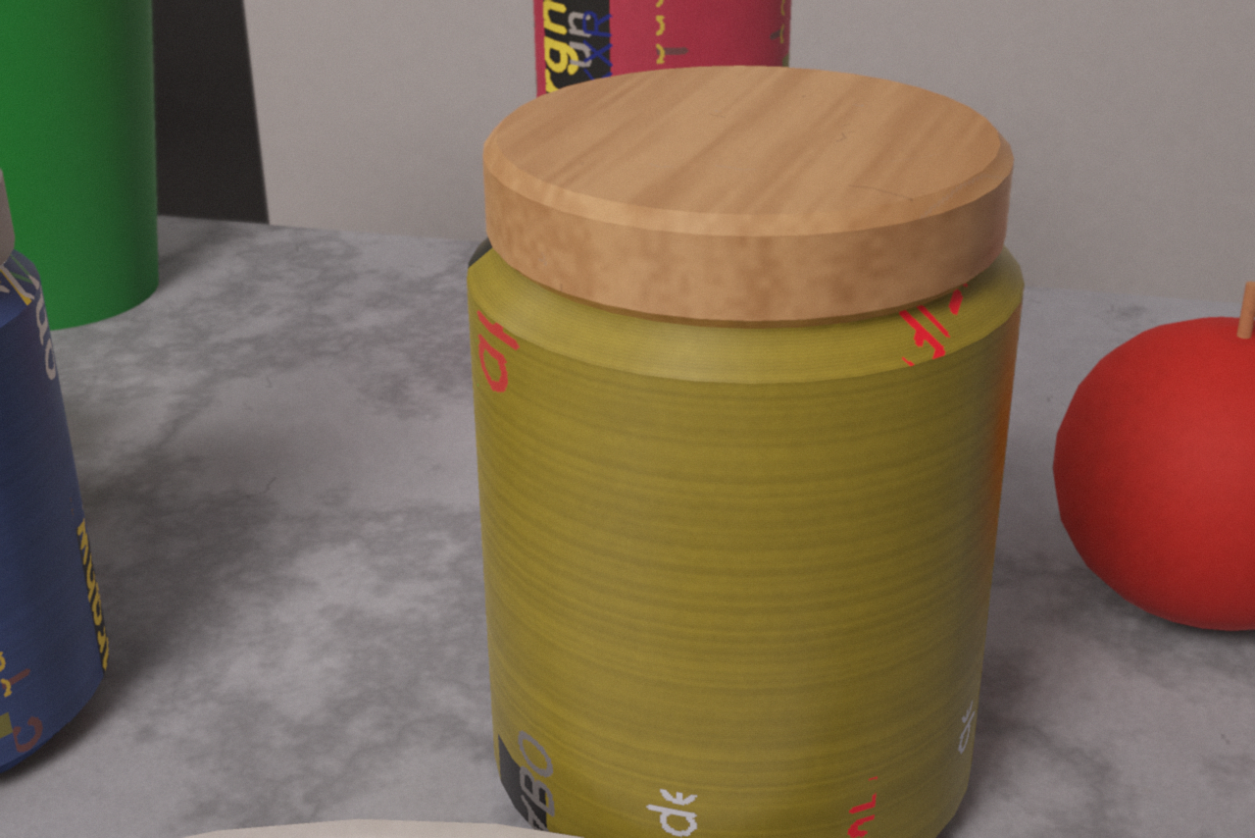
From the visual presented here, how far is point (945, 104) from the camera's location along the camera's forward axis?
0.23 metres

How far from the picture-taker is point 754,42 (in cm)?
39.3

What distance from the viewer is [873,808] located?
0.23m

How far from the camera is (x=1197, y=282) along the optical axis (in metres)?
0.77

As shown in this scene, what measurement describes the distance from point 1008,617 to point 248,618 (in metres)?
0.15

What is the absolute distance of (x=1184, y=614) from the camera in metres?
0.29

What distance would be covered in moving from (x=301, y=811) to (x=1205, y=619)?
0.536 feet

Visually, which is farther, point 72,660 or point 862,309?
point 72,660

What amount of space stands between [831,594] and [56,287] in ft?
0.96

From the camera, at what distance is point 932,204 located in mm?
199

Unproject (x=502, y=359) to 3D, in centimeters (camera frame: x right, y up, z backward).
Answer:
(-1.7, 0.8, -21.7)

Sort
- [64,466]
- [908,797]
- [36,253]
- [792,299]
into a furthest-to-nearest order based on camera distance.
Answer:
[36,253] → [64,466] → [908,797] → [792,299]

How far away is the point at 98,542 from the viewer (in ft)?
1.12

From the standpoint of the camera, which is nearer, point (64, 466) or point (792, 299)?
point (792, 299)

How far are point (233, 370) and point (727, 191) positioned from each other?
0.24 metres

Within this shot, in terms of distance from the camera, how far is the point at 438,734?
282mm

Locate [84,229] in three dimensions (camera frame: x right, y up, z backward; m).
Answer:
(-0.145, 0.051, -0.430)

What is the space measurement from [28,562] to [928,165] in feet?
0.51

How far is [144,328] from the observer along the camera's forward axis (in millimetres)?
441

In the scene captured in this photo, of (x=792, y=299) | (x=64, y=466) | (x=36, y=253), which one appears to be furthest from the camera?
(x=36, y=253)

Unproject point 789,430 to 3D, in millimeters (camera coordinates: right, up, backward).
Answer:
(20, -1, -201)

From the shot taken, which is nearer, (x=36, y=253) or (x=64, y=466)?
(x=64, y=466)

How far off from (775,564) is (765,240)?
0.04m
